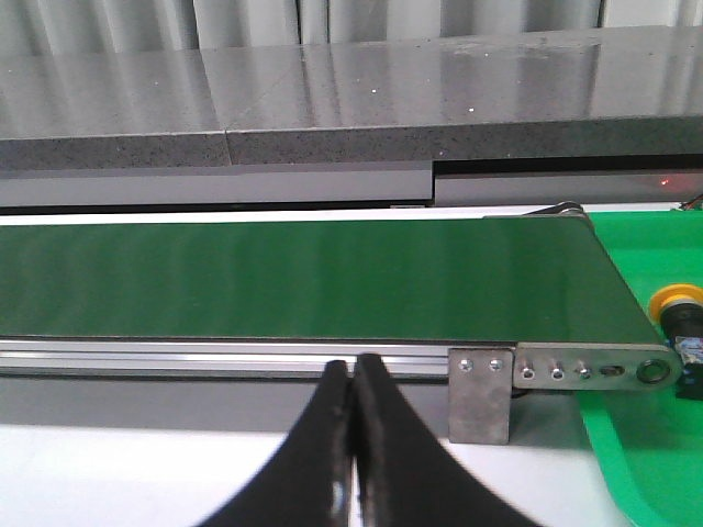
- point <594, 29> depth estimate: 97.2 cm.
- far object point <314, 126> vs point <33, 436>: Point <314, 126>.
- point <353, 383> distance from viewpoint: 9.9 cm.
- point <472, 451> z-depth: 31.0 cm.
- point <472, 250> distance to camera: 36.9 cm.
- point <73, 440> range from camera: 33.5 cm.
